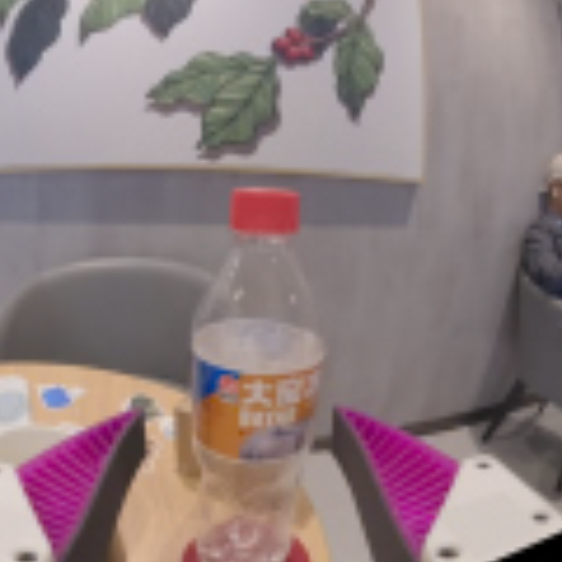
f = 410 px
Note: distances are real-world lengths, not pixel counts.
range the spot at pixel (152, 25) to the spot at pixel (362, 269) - 985 mm
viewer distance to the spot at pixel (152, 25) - 941 mm
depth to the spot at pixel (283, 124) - 1104 mm
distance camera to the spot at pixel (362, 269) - 1314 mm
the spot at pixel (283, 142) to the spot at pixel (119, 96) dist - 483 mm
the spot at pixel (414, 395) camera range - 1535 mm
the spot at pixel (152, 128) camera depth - 1027 mm
